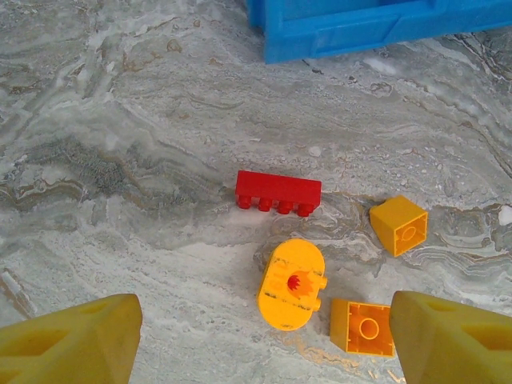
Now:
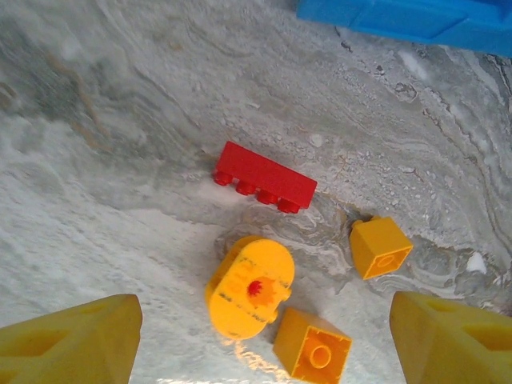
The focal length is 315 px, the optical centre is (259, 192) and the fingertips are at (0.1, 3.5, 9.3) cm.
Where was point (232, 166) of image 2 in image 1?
[248, 188]
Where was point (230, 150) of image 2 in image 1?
[242, 176]
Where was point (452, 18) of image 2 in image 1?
[389, 21]
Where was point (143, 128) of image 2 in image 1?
[175, 182]
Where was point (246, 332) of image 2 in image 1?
[296, 322]
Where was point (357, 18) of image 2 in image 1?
[312, 48]
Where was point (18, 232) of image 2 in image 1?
[102, 286]
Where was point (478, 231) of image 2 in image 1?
[497, 186]
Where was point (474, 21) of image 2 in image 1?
[409, 16]
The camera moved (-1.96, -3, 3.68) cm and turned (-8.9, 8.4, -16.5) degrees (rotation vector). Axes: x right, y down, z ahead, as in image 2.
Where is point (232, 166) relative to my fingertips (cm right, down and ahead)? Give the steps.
Same point in image 1: (248, 188)
Lens distortion: small
With the camera's turn undone = (248, 188) rotated by (8.9, -8.4, 16.5) degrees = (210, 129)
Parallax in y = 129 - 166 = -37 px
Pixels from centre = 129 - 192 = -63 px
Depth = (focal length * move down - pixels from centre * move ahead) / parallax = (315 * (-3) - (-63) * 3.68) / (-37) = (-945 - (-231.84)) / (-37) = -713.16 / (-37) = 19.3 cm
Right of the camera = (x - centre x) * depth / focal length = (232 - 259) * 19.3 / 315 = -1.7 cm
Down from the camera = (y - centre y) * depth / focal length = (166 - 192) * 19.3 / 315 = -1.6 cm
From the fingertips = (right, down, depth) - fingertips = (-1.7, -1.6, 19.3) - (0.1, 3.5, 9.3) = (-1.8, -5.1, 10.0) cm
Between the fingers? no
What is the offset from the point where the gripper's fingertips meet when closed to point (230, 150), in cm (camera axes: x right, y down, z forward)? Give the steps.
Same point in image 1: (242, 176)
Lens distortion: small
With the camera's turn undone = (242, 176) rotated by (8.9, -8.4, 16.5) degrees = (207, 115)
Parallax in y = 115 - 150 = -35 px
Pixels from centre = 115 - 192 = -77 px
Depth = (focal length * move down - pixels from centre * move ahead) / parallax = (315 * (-3) - (-77) * 3.68) / (-35) = (-945 - (-283.36)) / (-35) = -661.64 / (-35) = 18.9 cm
Right of the camera = (x - centre x) * depth / focal length = (230 - 259) * 18.9 / 315 = -1.7 cm
Down from the camera = (y - centre y) * depth / focal length = (150 - 192) * 18.9 / 315 = -2.5 cm
From the fingertips = (right, down, depth) - fingertips = (-1.7, -2.5, 18.9) - (0.1, 3.5, 9.3) = (-1.8, -6.0, 9.6) cm
Between the fingers? no
